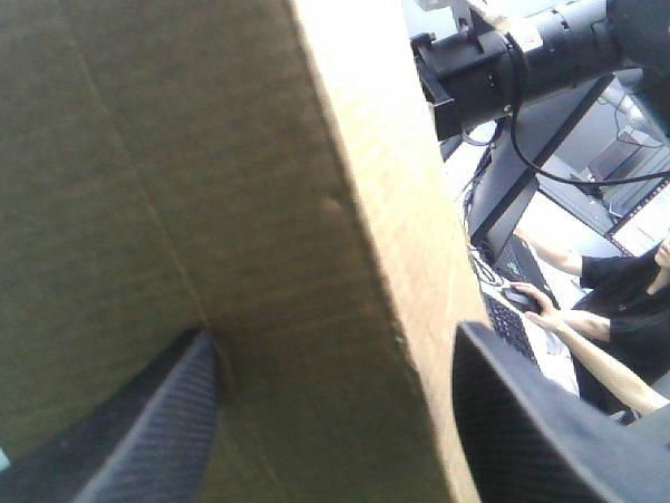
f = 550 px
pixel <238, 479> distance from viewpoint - 13 cm
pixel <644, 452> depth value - 7 cm
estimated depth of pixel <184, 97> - 10 cm
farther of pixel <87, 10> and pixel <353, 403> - pixel <353, 403>
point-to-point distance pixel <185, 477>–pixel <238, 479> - 3 cm
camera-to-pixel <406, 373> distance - 11 cm
